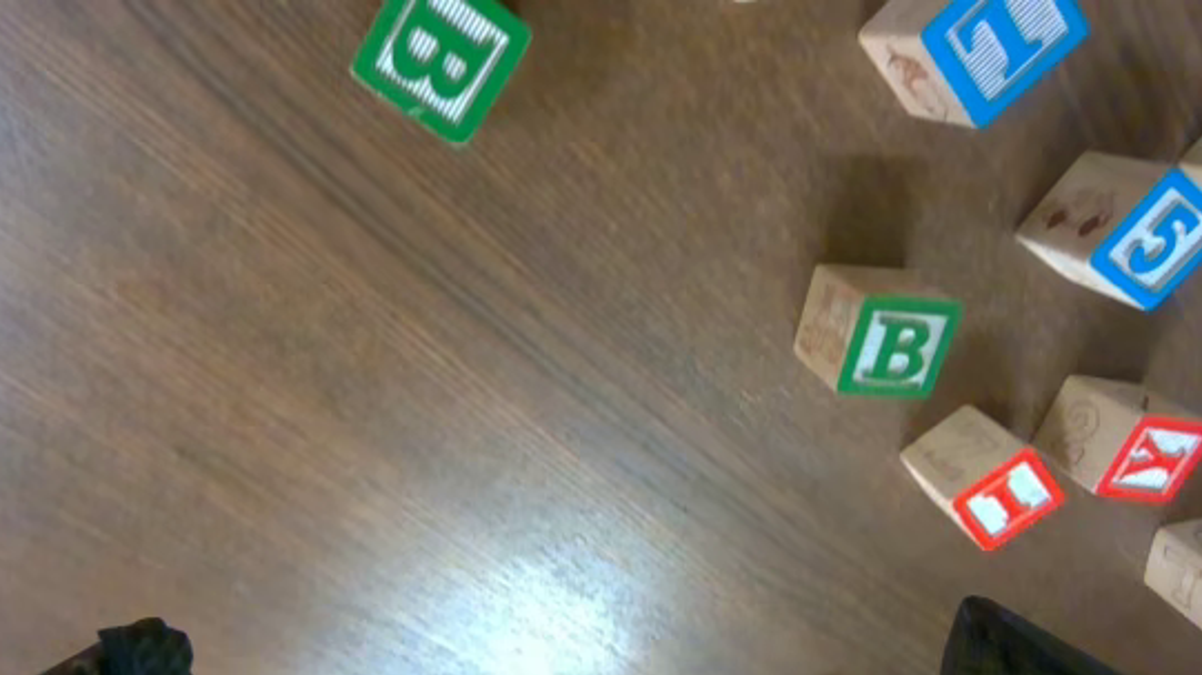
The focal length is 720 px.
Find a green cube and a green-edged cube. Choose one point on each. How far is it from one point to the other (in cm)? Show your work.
Green cube: pixel (443, 52), depth ≈ 15.7 cm
Green-edged cube: pixel (878, 329), depth ≈ 19.8 cm
Difference in the image plane ≈ 12.7 cm
Depth difference = 19.8 - 15.7 = 4.1 cm
Distance = sqrt(difference in the image plane^2 + depth difference^2) = sqrt(12.7^2 + 4.1^2) = 13.3 cm
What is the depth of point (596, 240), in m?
0.210
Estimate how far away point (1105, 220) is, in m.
0.195
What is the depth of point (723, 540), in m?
0.266
